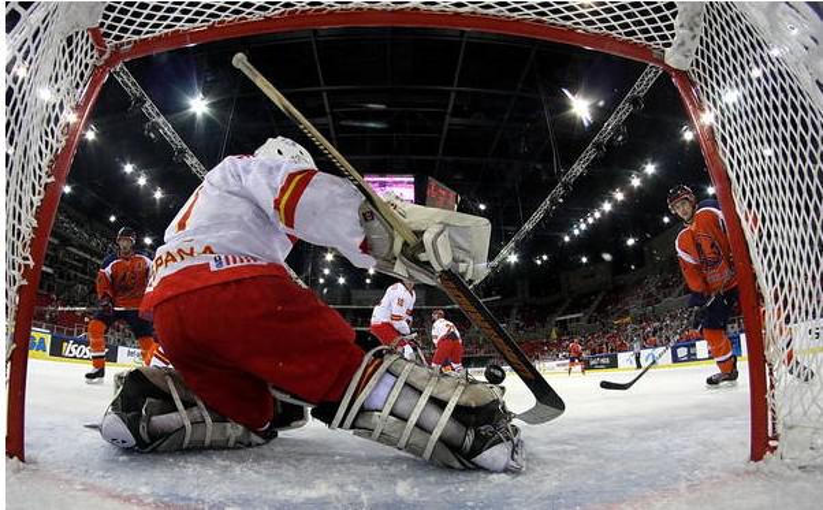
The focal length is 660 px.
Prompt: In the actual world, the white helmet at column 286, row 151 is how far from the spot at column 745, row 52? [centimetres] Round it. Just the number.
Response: 172

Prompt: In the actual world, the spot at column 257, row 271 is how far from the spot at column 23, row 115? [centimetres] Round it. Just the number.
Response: 96

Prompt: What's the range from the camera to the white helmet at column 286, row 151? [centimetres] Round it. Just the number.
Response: 268

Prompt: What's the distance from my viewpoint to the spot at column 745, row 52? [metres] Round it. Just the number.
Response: 2.29

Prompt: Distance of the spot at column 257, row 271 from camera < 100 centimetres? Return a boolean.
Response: False

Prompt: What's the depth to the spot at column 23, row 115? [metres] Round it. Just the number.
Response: 2.28

